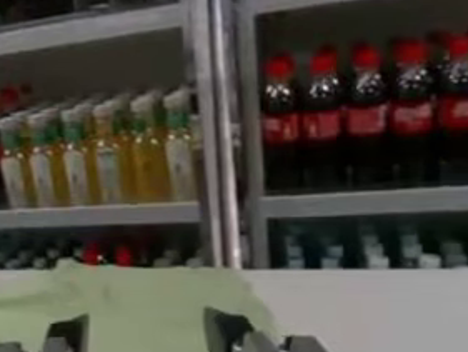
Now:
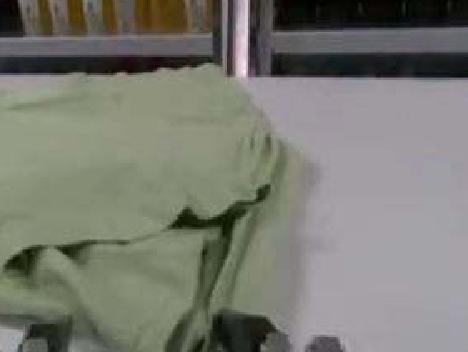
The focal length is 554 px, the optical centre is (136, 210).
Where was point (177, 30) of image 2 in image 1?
[163, 198]
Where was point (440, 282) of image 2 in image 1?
out of view
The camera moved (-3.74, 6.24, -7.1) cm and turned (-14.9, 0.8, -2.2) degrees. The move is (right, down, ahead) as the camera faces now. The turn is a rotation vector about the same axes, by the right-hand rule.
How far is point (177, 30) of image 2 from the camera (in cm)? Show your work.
In image 1: (163, 198)
Lens distortion: small
With the camera's turn undone = (163, 198) rotated by (14.9, -0.8, 2.2) degrees = (159, 51)
Shift in y = 51 − 30 = 21 px
Pixels from centre = 51 − 210 = -159 px
Depth = (focal length × move down − pixels from centre × move ahead) / shift = (554 × 6.24 − (-159) × (-7.1)) / 21 = (3456.96 − 1128.9) / 21 = 2328.06 / 21 = 110.9 cm
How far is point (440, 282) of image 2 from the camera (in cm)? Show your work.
In image 1: out of view, so can't triangulate
Depth ≈ 26.7 cm
